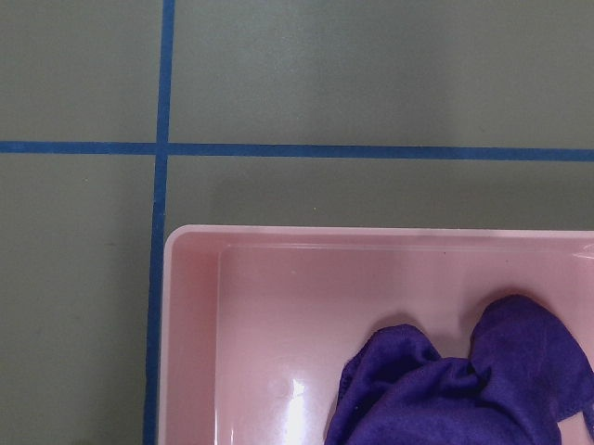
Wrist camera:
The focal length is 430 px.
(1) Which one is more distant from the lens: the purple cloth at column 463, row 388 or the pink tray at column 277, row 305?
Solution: the pink tray
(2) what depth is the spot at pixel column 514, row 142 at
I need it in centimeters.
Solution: 34.7 centimeters
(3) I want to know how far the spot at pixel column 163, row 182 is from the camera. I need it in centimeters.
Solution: 35.1 centimeters
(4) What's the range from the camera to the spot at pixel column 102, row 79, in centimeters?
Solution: 35.8 centimeters
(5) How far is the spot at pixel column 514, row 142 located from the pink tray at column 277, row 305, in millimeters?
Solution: 231 millimeters
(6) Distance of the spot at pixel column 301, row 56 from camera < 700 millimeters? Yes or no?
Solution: yes
